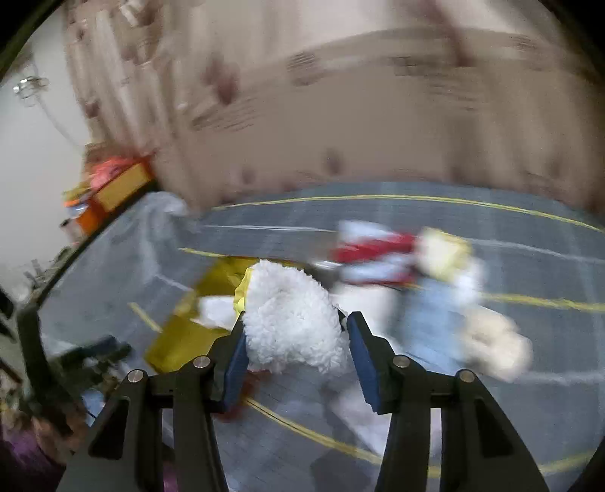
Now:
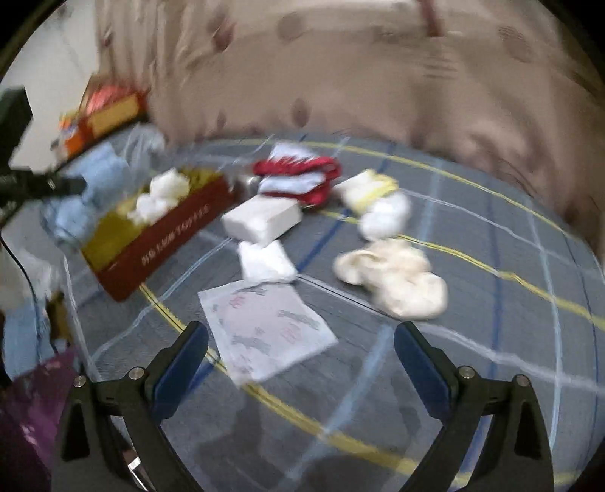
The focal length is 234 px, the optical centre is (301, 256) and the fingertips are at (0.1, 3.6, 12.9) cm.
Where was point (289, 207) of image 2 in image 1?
[385, 298]
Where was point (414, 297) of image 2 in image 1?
[513, 363]
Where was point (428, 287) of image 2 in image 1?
[519, 350]
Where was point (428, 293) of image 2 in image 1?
[521, 355]
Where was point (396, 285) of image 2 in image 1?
[501, 361]
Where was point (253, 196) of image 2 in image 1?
[337, 282]
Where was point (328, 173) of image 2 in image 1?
[407, 250]
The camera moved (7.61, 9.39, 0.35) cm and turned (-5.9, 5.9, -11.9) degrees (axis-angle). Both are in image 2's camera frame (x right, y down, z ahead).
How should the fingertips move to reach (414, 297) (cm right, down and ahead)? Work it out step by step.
Match in image 1: (513, 363)
Lens distortion: too large to triangulate
Estimated depth ≈ 16.6 cm
Right of the camera ≈ 8.9 cm
Down from the camera ≈ 3.2 cm
Offset = (right, down, depth) − fingertips = (8.9, 3.2, 16.6) − (0.1, 3.6, 12.9) = (8.8, -0.4, 3.7) cm
Would the fingertips close on that exact spot? no
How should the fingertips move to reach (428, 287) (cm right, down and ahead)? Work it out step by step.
Match in image 1: (519, 350)
Lens distortion: too large to triangulate
Estimated depth ≈ 17.3 cm
Right of the camera ≈ 10.6 cm
Down from the camera ≈ 2.5 cm
Offset = (right, down, depth) − fingertips = (10.6, 2.5, 17.3) − (0.1, 3.6, 12.9) = (10.5, -1.1, 4.4) cm
Would the fingertips close on that exact spot? no
